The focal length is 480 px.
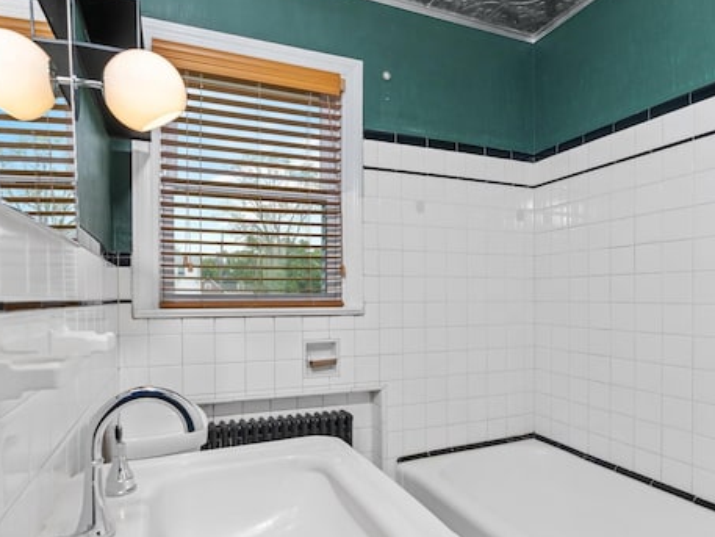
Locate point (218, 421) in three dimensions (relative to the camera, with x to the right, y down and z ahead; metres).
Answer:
(-0.54, 0.60, 1.89)

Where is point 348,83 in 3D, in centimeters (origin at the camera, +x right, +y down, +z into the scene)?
(-4, -81, 215)

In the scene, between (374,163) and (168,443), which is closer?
(168,443)

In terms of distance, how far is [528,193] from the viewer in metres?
2.50

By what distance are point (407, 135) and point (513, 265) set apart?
0.85 meters

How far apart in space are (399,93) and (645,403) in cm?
171

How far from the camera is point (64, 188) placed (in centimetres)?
91

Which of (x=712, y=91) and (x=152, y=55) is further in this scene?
(x=712, y=91)

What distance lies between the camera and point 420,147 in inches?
89.1

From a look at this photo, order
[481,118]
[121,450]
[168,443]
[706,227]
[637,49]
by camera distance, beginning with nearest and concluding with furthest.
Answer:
[168,443]
[121,450]
[706,227]
[637,49]
[481,118]

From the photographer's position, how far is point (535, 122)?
2.54 m

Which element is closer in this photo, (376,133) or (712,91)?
(712,91)

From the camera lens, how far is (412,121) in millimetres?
2269

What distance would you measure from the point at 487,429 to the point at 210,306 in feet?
4.75

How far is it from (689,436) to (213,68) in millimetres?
2302

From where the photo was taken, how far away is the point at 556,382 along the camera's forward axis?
2326 millimetres

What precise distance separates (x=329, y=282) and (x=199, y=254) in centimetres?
54

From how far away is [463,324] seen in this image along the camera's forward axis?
2.29m

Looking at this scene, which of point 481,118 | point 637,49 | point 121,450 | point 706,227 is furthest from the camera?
point 481,118

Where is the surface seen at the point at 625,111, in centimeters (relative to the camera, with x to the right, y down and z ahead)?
(115, -67, 205)

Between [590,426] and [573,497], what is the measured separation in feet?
1.06

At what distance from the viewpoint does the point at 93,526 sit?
0.69m

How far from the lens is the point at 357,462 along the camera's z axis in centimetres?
126
